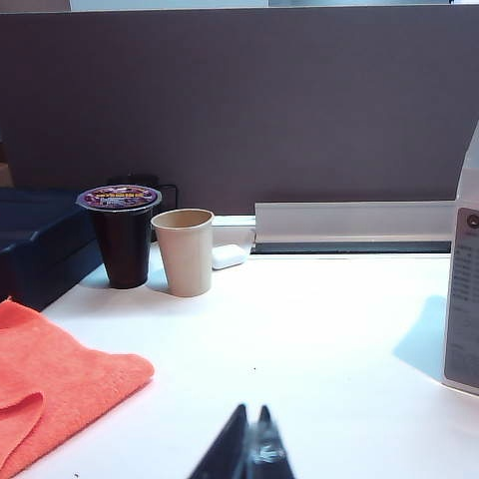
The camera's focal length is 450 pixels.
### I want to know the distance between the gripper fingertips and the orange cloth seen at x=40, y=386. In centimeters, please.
approx. 36.4 centimeters

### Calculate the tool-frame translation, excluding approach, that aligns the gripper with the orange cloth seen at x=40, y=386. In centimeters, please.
left by 20.8 centimeters / down by 21.4 centimeters

